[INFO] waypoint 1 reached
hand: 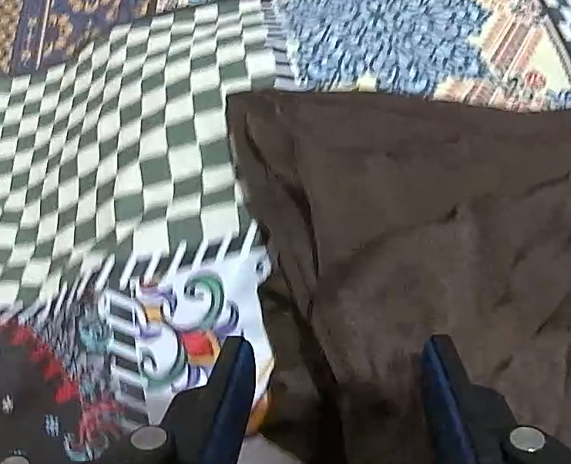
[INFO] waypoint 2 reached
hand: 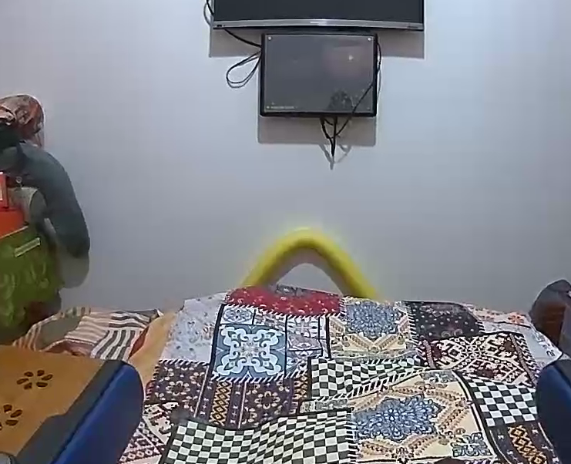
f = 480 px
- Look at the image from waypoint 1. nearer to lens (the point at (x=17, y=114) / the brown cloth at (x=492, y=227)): the brown cloth at (x=492, y=227)
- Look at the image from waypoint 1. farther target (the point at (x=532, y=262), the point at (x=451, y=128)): the point at (x=451, y=128)
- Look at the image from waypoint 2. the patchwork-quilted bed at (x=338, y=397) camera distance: 72.5 centimeters
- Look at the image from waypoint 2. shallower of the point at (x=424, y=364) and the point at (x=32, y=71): the point at (x=424, y=364)
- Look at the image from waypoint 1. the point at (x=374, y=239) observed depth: 16.3 centimeters
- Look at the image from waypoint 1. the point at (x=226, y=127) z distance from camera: 20.4 centimeters
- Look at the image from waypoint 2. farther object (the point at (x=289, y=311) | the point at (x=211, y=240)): the point at (x=211, y=240)
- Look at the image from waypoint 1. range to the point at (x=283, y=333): 16.2 centimeters
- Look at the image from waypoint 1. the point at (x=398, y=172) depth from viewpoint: 18.0 centimeters
